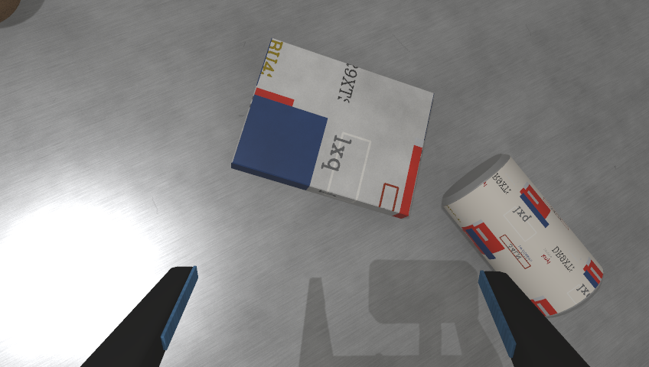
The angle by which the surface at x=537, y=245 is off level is 21°.
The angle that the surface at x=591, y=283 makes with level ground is 3°.
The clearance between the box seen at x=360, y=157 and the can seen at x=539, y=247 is 2.5 centimetres.
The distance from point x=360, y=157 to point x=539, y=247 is 15.2 centimetres.
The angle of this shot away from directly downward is 17°.
